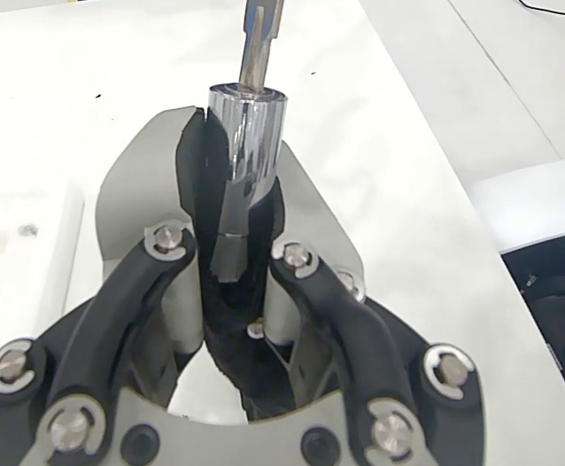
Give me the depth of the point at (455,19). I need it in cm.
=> 144.5 centimeters
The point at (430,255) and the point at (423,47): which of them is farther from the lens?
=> the point at (423,47)
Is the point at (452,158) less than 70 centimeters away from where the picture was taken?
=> no
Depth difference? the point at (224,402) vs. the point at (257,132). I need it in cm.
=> 24.1 centimeters
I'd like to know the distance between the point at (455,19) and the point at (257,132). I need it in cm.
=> 165.5 centimeters
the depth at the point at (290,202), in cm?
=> 10.1 centimeters
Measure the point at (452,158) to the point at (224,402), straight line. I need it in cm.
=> 105.2 centimeters
